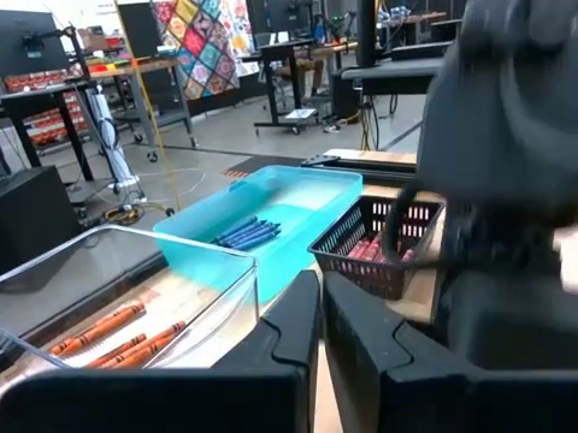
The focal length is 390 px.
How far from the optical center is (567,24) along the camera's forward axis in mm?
148

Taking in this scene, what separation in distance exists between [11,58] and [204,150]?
2.010m

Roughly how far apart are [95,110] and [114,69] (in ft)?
2.201

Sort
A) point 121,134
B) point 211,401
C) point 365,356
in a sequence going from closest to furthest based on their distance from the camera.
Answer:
1. point 211,401
2. point 365,356
3. point 121,134

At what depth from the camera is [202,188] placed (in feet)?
10.892

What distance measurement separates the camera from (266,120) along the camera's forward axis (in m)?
4.977

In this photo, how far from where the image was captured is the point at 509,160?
145mm

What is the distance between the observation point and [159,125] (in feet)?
15.015

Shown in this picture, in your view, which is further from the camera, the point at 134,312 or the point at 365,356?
the point at 134,312

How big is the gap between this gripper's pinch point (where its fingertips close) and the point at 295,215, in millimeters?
515

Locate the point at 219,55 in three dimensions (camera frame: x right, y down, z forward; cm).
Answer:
(-103.8, -240.8, 583.7)

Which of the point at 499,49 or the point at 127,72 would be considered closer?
the point at 499,49

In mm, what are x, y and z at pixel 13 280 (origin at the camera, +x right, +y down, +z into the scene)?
(-270, 63, 376)

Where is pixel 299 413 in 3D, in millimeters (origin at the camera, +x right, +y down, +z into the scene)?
(1, 18, 36)

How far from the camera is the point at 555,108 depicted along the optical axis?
14.3 cm

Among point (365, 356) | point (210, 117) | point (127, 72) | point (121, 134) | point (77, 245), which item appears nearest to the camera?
point (365, 356)

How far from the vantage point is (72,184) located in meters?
3.477

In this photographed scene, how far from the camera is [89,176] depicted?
11.539 feet

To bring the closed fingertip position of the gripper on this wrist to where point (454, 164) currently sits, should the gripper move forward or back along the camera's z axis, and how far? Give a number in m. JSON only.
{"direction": "forward", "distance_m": 0.044}

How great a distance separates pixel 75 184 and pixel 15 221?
5.031 feet

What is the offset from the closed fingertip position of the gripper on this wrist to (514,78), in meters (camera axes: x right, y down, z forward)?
(0.075, -0.072, 0.036)

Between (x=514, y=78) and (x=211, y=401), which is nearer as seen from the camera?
(x=211, y=401)

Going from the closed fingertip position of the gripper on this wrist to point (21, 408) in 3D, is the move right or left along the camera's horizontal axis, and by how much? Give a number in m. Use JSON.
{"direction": "left", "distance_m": 0.034}

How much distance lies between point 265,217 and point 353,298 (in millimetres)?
555

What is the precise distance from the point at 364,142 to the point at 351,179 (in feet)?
2.256

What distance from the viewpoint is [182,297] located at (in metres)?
0.471

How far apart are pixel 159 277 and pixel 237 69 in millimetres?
6041
